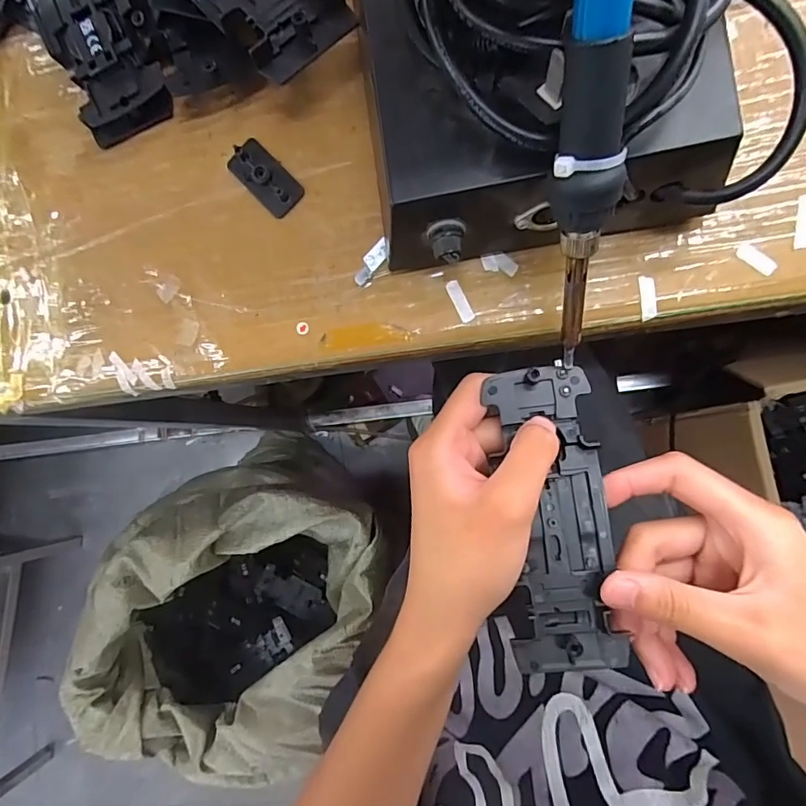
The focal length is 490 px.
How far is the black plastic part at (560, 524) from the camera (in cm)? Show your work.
Endpoints: (537, 367), (575, 669)
Real span ≈ 13.2 cm
Span in the image = √((575 − 537)² + (669 − 367)²) = 304 px
Distance from the camera = focal length × real span ÷ span in the image = 490 × 13.2 ÷ 304 = 21.3 cm
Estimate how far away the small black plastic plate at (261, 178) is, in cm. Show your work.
Endpoints: (235, 146), (294, 208)
Real span ≈ 4.2 cm
Span in the image = √((294 − 235)² + (208 − 146)²) = 86 px
Distance from the camera = focal length × real span ÷ span in the image = 490 × 4.2 ÷ 86 = 23.9 cm
